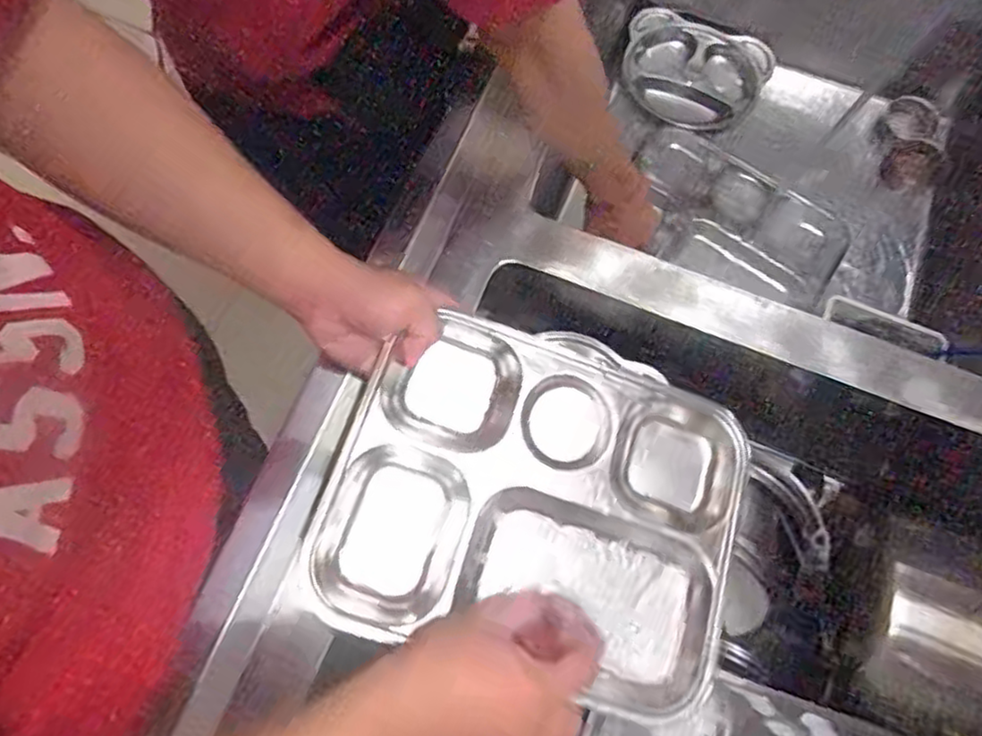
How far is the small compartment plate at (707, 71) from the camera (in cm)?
101.1
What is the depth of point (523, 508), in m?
0.506
